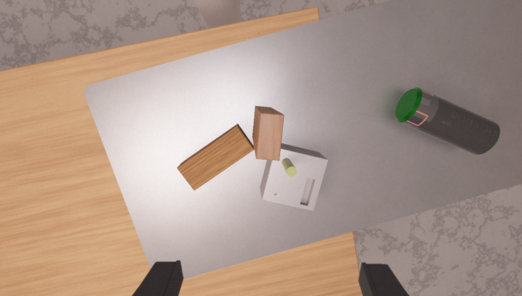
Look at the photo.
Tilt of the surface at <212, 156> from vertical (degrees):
90
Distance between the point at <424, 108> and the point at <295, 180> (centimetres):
19.7
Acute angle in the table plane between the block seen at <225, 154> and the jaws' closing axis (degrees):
34
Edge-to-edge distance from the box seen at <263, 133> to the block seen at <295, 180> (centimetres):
0.7
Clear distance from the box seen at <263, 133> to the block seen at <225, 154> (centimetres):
0.6
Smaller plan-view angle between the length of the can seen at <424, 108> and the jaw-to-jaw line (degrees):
23
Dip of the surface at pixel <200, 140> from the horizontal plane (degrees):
0
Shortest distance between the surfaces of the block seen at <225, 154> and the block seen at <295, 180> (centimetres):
2.5
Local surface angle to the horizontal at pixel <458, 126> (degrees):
8
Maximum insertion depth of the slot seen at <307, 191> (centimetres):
1.1
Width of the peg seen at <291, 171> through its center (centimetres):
1.2
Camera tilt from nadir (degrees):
11
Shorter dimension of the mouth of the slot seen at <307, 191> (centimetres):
1.2
